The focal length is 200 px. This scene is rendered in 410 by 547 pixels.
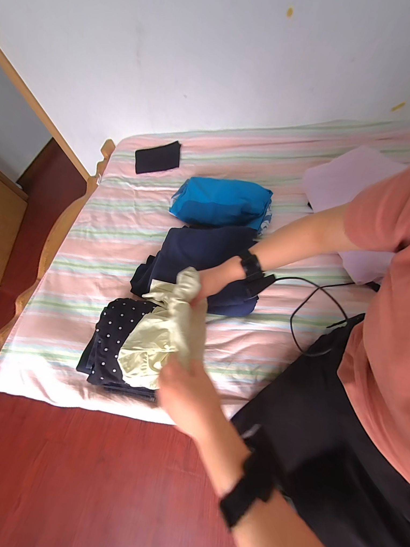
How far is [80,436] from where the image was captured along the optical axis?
888 millimetres

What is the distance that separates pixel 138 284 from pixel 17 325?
17.14 inches

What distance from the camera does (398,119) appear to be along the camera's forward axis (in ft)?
2.393

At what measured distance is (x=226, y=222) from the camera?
2.393 feet

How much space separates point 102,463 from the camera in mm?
849

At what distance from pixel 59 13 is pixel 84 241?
2.566ft

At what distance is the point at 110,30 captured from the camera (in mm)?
691

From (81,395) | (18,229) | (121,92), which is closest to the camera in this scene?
(81,395)

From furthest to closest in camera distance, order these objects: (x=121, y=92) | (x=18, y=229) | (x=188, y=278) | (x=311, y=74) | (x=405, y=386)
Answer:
(x=18, y=229) → (x=121, y=92) → (x=311, y=74) → (x=188, y=278) → (x=405, y=386)

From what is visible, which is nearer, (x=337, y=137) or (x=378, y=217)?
(x=378, y=217)

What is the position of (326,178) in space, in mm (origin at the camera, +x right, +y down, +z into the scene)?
(432, -336, 693)

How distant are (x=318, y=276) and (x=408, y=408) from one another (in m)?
0.518

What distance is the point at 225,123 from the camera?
1191mm

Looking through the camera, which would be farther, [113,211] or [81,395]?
[113,211]

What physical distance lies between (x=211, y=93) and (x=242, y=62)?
29.4 centimetres

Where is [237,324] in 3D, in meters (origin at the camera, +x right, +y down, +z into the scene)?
(0.104, 0.161, 0.615)

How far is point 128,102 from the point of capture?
96.0 centimetres

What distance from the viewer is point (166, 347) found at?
0.452 m

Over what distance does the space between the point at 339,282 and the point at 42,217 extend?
2.020m

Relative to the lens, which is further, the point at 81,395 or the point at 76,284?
the point at 76,284

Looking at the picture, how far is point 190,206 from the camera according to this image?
2.632 ft

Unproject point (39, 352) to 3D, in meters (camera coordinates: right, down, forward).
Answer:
(-0.505, 0.241, 0.597)

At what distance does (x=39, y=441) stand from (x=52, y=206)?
1.523 metres
